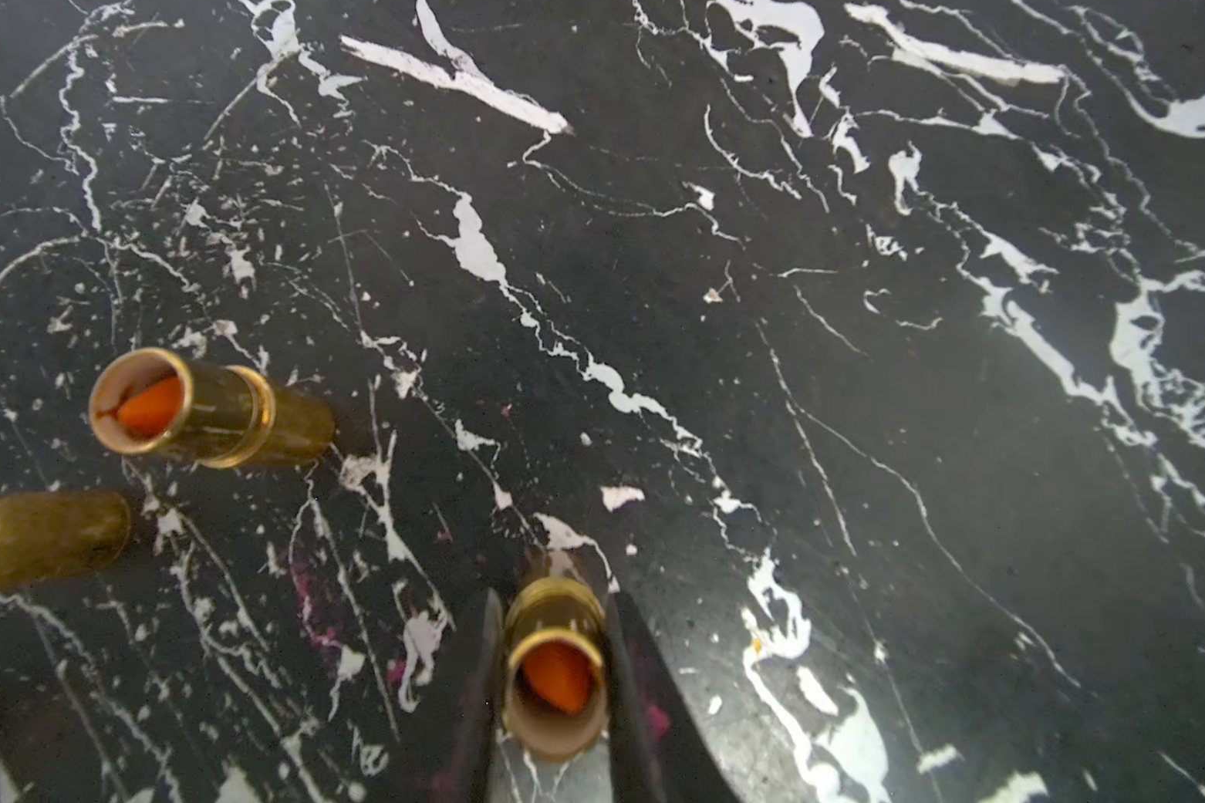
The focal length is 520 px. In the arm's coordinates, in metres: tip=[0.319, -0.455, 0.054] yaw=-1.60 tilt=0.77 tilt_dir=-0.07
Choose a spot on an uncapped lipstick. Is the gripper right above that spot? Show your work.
Uncapped lipstick: at (556, 666)
Going straight down, the gripper lands at: (558, 622)
Offset right in the picture: about -0.001 m
Offset up in the picture: about -0.003 m
Picture right, in the arm's axes = (cos(yaw), sin(yaw)) = (cos(-1.60), sin(-1.60)) = (-0.029, -1.000)
Picture up, in the arm's axes = (-sin(yaw), cos(yaw)) = (1.000, -0.029)
Move = offset right * picture right + offset up * picture up = -0.001 * (-0.029, -1.000) + (-0.003) * (1.000, -0.029) = (-0.003, 0.001) m
Goal = tip + move = (0.319, -0.455) + (-0.003, 0.001) = (0.316, -0.454) m
Length of the move = sqrt((-0.003)^2 + 0.001^2) = 0.003 m
Lined up (within 0.02 m)? 0.003 < 0.02, so yes
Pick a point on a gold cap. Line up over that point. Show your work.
Gold cap: at (13, 539)
Going straight down, the gripper lands at: (558, 622)
Offset right in the picture: about -0.112 m
Offset up in the picture: about 0.014 m
Picture right, in the arm's axes = (cos(yaw), sin(yaw)) = (cos(-1.60), sin(-1.60)) = (-0.029, -1.000)
Picture up, in the arm's axes = (-sin(yaw), cos(yaw)) = (1.000, -0.029)
Move = offset right * picture right + offset up * picture up = -0.112 * (-0.029, -1.000) + 0.014 * (1.000, -0.029) = (0.017, 0.112) m
Goal = tip + move = (0.319, -0.455) + (0.017, 0.112) = (0.336, -0.343) m
Length of the move = sqrt(0.017^2 + 0.112^2) = 0.113 m
Lined up before the move (within 0.02 m)? 0.113 >= 0.02, so no
